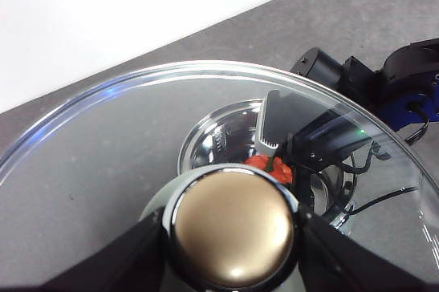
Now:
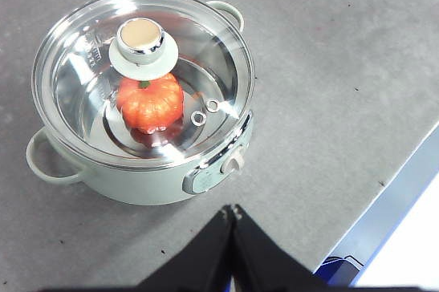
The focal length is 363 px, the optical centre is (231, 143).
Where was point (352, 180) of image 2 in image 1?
out of view
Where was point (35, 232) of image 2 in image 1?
hidden
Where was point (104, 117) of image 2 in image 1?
hidden
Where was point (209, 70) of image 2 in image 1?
hidden
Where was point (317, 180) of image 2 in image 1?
hidden
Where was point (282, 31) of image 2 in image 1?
hidden
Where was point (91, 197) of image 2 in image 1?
hidden
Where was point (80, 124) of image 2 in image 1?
hidden
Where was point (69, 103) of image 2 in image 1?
hidden
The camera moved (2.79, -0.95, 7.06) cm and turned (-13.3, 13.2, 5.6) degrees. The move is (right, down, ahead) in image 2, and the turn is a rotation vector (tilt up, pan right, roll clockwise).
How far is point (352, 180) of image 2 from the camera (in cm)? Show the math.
Same point in image 1: out of view, so can't triangulate
Estimated depth ≈ 52.5 cm
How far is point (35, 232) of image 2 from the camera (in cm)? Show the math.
Same point in image 1: hidden, so can't triangulate
Estimated depth ≈ 45.8 cm
